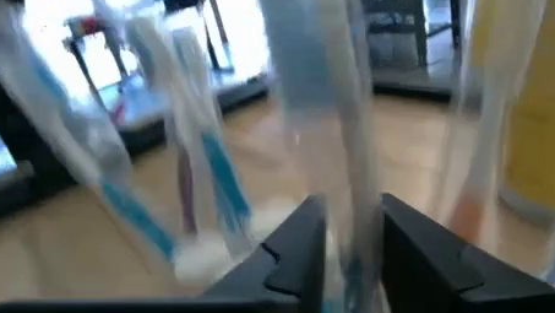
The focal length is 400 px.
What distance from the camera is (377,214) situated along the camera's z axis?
0.313ft

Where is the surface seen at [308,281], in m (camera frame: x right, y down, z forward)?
(0.005, 0.020, 0.064)

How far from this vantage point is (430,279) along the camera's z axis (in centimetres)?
6.6

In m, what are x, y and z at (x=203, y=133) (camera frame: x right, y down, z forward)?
(-0.037, -0.012, 0.208)

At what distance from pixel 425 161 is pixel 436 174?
0.03 m

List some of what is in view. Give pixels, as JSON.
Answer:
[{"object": "wrapped toothbrush", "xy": [339, 139]}]

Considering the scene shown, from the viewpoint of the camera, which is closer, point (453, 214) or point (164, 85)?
point (164, 85)

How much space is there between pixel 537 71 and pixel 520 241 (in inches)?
4.46

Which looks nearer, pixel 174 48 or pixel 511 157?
pixel 174 48

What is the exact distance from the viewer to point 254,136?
1.640 ft

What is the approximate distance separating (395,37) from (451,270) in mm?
3582

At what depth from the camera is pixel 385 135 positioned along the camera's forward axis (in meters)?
0.42

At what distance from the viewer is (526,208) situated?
0.841 ft

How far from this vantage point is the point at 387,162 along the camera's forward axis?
37.4cm

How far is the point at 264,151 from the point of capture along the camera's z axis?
0.46 m

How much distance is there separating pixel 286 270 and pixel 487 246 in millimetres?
239

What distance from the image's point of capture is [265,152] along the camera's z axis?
455mm

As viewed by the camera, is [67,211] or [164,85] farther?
[67,211]
